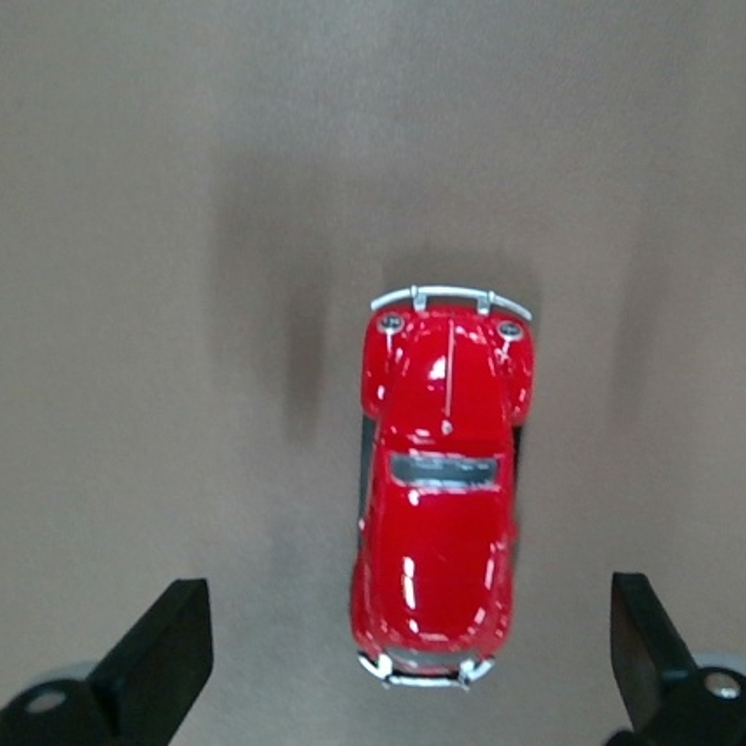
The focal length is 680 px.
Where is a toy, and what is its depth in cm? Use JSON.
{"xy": [438, 492], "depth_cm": 16.0}
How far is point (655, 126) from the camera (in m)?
0.18
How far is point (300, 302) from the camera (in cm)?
18.6
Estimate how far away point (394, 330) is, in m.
0.16
